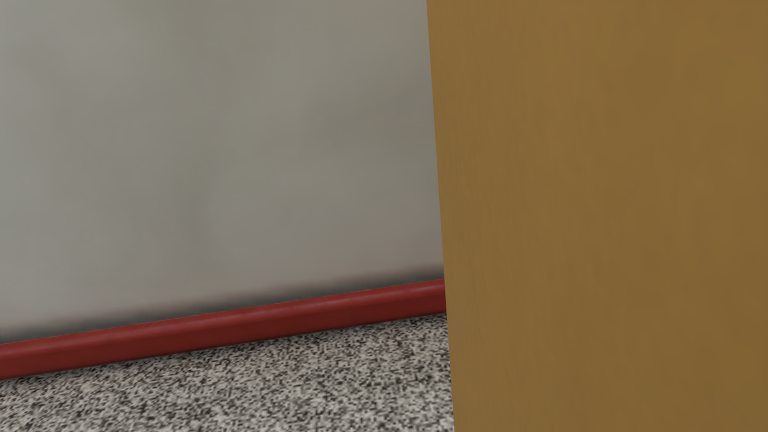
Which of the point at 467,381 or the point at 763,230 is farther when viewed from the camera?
the point at 467,381

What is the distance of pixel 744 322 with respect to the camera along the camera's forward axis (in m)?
0.105

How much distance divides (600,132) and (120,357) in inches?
50.95

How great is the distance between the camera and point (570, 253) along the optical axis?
18.5 cm

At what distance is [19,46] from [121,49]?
177mm

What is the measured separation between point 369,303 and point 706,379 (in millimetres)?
1140

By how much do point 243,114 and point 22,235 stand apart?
535mm

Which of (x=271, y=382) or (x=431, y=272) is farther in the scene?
(x=431, y=272)

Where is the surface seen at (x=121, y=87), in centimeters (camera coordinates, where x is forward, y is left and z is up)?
(106.3, 50.2, 24.6)

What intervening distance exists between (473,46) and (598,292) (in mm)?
149

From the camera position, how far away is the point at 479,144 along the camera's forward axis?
286mm

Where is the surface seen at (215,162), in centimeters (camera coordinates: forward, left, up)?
(114.3, 34.6, 11.0)

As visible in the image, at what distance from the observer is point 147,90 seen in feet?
3.512

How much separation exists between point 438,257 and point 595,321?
1125 millimetres

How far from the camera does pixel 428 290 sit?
1.252m

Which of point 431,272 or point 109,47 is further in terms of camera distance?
point 431,272

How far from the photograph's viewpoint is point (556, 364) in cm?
21.5

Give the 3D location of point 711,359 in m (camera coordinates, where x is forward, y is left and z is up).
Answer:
(0.117, -0.069, -0.030)

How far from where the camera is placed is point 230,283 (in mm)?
1261

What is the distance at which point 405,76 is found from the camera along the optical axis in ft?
3.658

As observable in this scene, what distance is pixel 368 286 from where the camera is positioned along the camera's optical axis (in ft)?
4.282

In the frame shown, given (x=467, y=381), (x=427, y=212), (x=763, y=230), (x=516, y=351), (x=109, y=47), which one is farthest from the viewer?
(x=427, y=212)

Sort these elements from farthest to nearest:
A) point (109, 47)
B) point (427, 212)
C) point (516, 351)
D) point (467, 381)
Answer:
point (427, 212) > point (109, 47) > point (467, 381) > point (516, 351)
